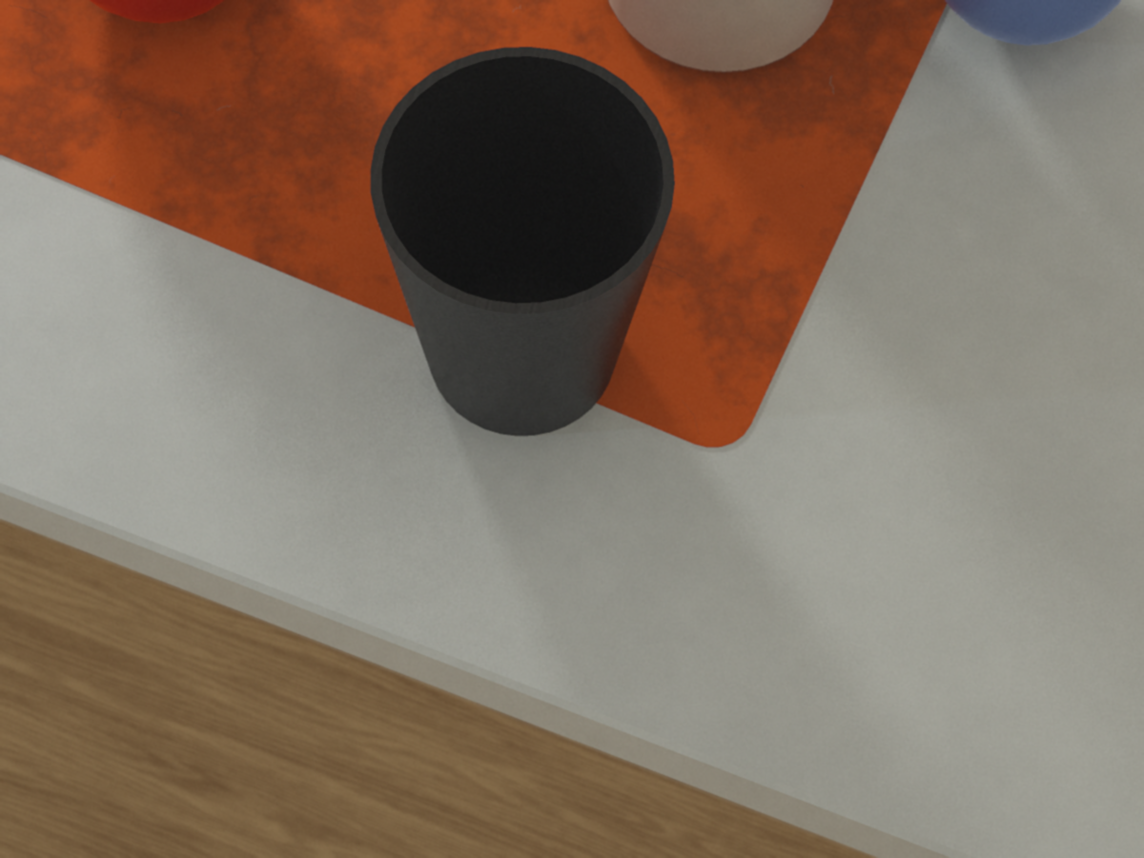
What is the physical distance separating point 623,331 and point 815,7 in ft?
0.465

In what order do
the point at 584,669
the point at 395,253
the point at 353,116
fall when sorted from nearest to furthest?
the point at 395,253 < the point at 584,669 < the point at 353,116

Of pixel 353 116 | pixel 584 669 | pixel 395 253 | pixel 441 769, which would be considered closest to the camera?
pixel 395 253

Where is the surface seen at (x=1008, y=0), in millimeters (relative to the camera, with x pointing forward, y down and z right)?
(810, -128, 130)

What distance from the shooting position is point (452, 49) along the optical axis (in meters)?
0.850

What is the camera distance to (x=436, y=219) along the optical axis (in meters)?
0.770

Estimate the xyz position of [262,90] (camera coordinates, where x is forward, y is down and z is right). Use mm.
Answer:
(842, -105, -96)

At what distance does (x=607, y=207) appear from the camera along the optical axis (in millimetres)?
767

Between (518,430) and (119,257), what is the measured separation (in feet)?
0.441

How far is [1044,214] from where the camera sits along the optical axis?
830 mm

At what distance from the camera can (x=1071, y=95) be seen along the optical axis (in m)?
0.848

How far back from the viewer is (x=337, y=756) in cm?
172.5

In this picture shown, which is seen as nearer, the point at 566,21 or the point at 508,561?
the point at 508,561

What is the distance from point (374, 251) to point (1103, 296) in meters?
0.221

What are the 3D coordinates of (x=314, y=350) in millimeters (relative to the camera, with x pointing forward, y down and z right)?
(807, -23, -77)

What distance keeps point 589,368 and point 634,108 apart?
77 mm

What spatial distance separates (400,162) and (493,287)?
9.0 cm

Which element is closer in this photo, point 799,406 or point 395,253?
point 395,253

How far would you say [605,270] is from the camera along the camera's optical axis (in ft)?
2.589

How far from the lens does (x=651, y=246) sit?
0.704 m

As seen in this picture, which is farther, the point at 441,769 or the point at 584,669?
the point at 441,769

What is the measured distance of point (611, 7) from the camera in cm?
85.1

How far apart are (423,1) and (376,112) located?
4.3 cm
